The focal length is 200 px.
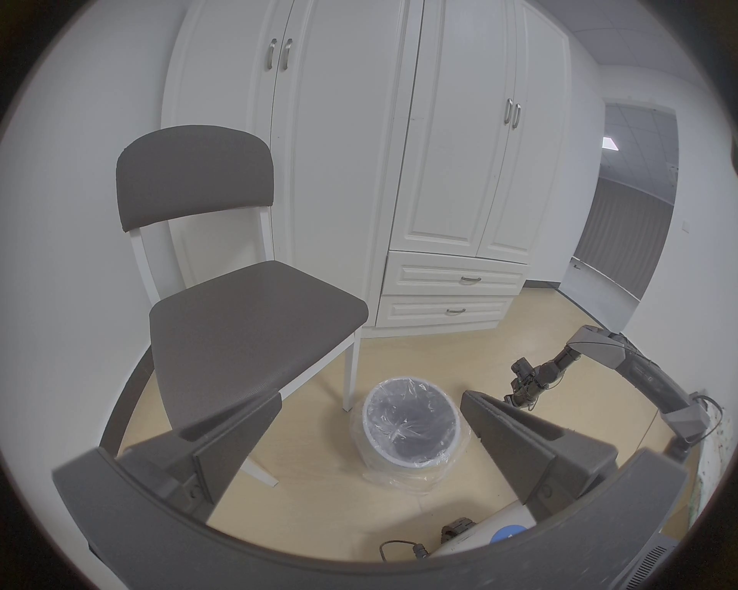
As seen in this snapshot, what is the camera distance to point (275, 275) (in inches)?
18.60

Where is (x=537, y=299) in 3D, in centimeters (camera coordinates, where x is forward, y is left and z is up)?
(158.4, -164.6, -3.0)

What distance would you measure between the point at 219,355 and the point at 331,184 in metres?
0.537

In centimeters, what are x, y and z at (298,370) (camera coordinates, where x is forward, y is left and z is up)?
(27.0, 10.2, -10.8)

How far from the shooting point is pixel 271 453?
0.458 metres

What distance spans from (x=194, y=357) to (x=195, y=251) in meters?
0.540

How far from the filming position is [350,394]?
56.3 centimetres

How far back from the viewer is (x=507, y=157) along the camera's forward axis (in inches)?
22.28

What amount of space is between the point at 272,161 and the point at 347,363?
58.5cm

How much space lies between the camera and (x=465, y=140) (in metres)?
0.524

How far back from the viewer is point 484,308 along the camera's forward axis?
97.4 centimetres

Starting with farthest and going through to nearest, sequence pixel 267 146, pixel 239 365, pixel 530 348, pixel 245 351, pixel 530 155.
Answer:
pixel 530 348, pixel 530 155, pixel 267 146, pixel 245 351, pixel 239 365

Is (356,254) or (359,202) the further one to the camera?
(356,254)

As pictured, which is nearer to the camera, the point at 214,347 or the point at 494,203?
the point at 214,347

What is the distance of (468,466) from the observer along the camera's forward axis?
470 mm

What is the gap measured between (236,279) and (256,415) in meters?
0.469

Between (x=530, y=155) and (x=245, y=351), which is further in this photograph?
(x=530, y=155)

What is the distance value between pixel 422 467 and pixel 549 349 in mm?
1246

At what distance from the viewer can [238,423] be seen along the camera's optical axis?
58 mm

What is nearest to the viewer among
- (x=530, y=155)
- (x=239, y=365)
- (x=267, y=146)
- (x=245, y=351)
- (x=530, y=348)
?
(x=239, y=365)

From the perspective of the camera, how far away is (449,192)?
0.622 metres

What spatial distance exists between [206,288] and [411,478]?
61.4 cm

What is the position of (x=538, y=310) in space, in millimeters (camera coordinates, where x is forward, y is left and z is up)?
(1399, -1471, -123)
